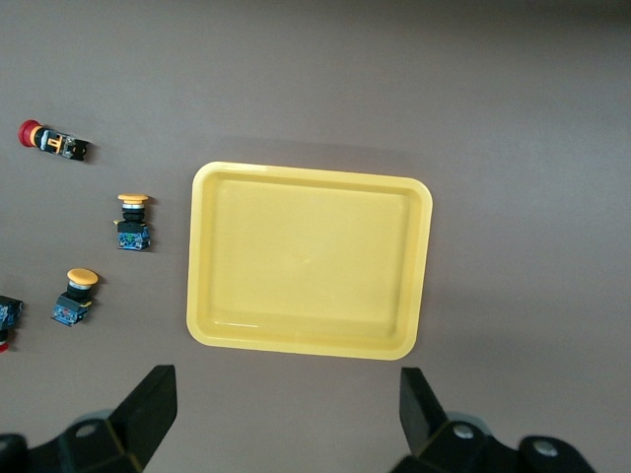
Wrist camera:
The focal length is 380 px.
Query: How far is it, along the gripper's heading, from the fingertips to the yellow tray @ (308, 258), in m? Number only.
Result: 0.403
